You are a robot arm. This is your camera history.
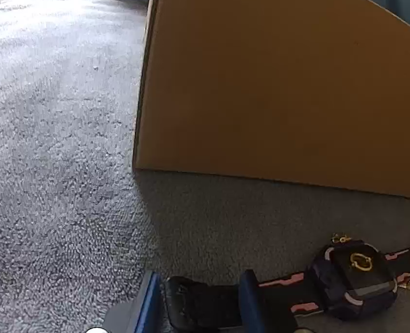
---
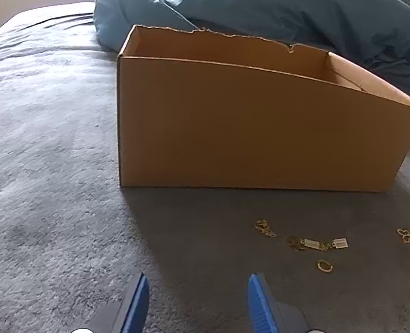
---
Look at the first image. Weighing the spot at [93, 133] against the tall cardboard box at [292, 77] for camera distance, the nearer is the tall cardboard box at [292, 77].
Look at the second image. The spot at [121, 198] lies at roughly 231 millimeters from the camera.
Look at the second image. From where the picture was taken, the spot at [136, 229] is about 205 millimeters away.
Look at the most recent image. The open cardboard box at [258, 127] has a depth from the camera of 230 millimeters.
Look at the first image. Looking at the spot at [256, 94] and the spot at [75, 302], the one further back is the spot at [256, 94].
